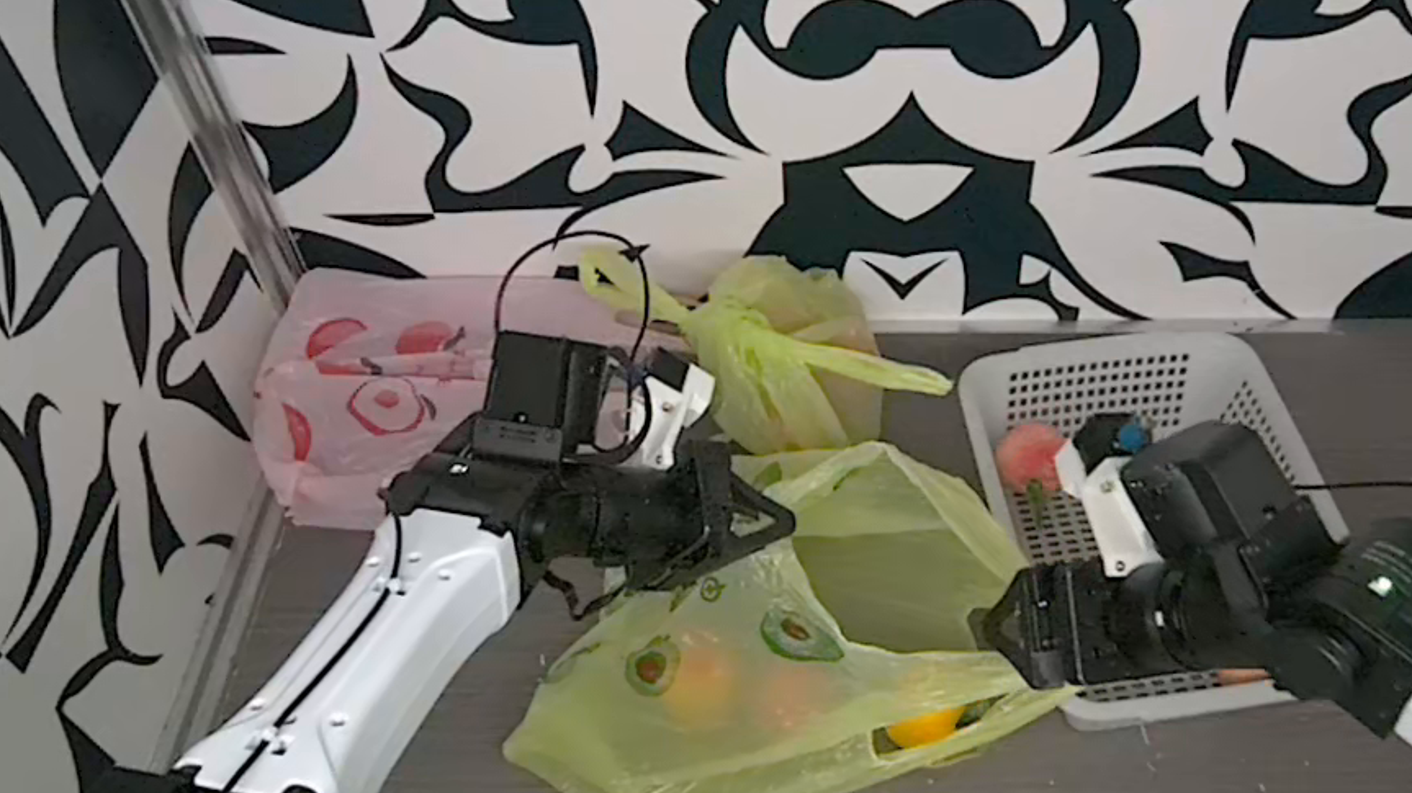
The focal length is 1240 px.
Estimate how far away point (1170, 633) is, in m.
0.628
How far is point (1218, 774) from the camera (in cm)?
94.1
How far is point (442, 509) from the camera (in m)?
0.603
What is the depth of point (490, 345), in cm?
114.6
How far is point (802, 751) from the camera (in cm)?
81.8
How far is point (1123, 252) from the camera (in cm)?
121.3
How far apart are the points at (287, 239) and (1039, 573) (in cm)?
85.5
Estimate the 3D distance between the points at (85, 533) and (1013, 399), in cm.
73.7
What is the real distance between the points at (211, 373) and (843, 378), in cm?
56.8
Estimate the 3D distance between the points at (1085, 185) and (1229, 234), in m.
0.158
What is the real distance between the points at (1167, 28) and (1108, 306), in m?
0.308
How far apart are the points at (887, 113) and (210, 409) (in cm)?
65.1
